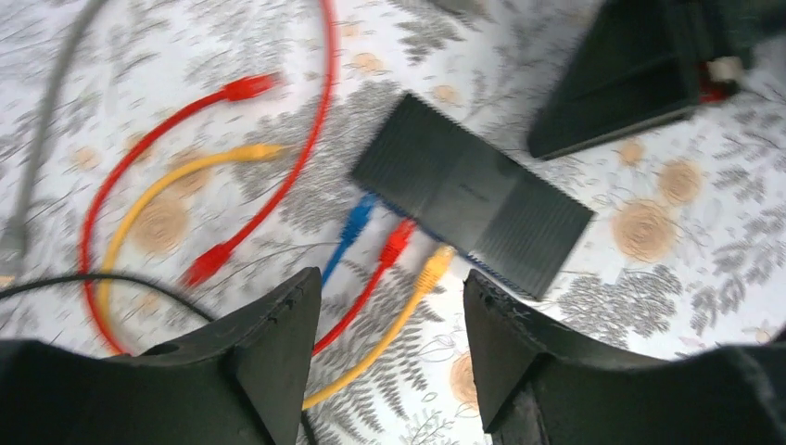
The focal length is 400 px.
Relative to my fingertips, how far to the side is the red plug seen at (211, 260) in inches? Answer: Left 4.5 inches
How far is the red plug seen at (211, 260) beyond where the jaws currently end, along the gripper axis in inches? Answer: Roughly 2.6 inches
